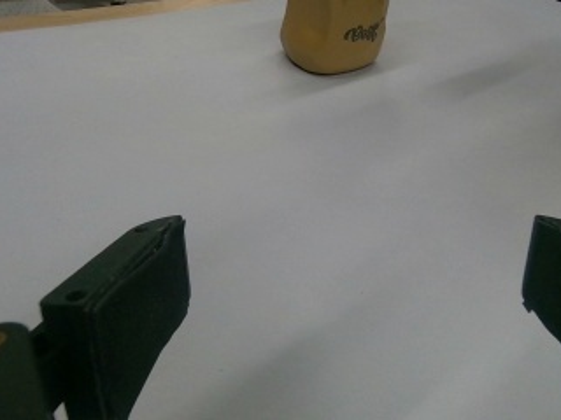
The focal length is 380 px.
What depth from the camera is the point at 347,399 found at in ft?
0.43

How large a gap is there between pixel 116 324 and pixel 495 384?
5.35 inches

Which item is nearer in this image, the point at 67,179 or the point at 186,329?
the point at 186,329

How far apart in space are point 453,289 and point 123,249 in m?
0.14

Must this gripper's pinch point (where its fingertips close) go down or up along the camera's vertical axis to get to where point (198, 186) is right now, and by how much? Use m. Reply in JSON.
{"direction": "up", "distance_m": 0.020}

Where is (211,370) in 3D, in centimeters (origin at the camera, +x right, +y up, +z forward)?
(-2.4, -5.7, 13.8)

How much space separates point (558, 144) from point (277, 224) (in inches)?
8.40

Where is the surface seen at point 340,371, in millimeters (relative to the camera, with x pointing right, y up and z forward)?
(22, -60, 138)

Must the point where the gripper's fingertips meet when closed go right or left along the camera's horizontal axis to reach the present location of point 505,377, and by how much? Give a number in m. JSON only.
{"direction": "right", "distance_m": 0.066}

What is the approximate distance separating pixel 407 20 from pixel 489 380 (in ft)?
1.28

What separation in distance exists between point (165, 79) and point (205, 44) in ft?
0.23

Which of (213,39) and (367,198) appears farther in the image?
(213,39)

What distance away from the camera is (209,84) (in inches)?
11.13

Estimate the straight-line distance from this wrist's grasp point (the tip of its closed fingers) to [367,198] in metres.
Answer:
0.10

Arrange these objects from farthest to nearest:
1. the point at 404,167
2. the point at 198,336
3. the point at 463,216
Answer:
the point at 404,167
the point at 463,216
the point at 198,336

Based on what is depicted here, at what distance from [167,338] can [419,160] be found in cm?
19.2

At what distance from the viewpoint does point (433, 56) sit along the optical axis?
342mm

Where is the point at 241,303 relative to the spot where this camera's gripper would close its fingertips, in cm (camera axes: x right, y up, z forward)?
(-3.5, -3.1, 4.5)

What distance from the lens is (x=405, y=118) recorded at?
264mm

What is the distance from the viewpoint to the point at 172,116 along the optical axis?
0.823ft

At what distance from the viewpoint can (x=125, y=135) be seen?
0.769 ft

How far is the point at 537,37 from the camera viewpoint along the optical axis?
0.40 metres

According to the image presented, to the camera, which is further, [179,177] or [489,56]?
[489,56]

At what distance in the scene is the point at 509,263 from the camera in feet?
0.58

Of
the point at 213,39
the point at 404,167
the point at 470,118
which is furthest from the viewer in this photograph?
the point at 213,39

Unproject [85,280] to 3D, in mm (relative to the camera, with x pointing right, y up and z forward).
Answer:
(-33, -12, 68)

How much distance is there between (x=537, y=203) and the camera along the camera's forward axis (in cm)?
20.6
